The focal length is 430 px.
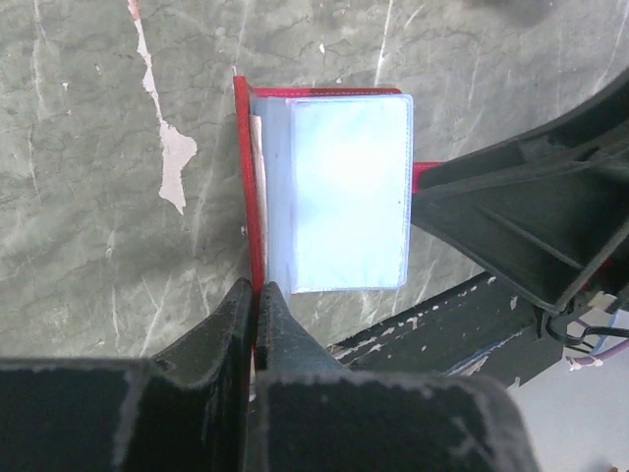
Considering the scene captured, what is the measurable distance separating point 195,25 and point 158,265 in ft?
0.34

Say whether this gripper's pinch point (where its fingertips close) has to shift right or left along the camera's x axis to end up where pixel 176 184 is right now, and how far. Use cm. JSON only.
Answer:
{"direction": "left", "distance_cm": 4.1}

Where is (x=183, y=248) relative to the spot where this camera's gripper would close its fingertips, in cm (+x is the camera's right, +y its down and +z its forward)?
(-4.0, -1.3, 4.0)

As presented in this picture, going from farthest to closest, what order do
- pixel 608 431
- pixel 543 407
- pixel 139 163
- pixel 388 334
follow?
pixel 608 431 → pixel 543 407 → pixel 388 334 → pixel 139 163

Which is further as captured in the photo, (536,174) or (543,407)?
(543,407)

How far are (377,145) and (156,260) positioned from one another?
0.11m

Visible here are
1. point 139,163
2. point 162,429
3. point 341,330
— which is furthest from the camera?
point 341,330

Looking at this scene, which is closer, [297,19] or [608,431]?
[297,19]

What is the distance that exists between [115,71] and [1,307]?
0.331 ft

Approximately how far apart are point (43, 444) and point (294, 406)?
0.72 inches

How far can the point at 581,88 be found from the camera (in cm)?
33.6

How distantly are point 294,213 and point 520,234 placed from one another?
0.10 meters

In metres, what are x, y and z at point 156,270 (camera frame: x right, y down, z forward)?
(-0.070, 0.016, 0.184)

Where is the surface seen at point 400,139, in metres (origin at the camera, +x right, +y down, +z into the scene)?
(0.038, -0.043, 0.194)

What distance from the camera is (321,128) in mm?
190

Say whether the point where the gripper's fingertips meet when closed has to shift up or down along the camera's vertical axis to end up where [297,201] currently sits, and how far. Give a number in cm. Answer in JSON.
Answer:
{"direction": "up", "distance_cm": 3.4}

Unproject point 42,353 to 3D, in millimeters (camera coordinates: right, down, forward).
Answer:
(-112, 48, 164)

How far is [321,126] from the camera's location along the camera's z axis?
7.47 inches

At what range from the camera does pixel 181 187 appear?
18.1 centimetres

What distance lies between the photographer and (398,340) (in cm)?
28.6

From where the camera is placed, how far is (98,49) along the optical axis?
0.15 meters

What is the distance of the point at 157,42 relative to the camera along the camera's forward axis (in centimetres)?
16.2

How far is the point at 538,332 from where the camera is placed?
0.38 metres

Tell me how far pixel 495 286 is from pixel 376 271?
16.7cm

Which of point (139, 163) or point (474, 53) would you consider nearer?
point (139, 163)

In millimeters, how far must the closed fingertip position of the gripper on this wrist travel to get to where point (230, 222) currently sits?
60

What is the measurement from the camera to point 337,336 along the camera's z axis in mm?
256
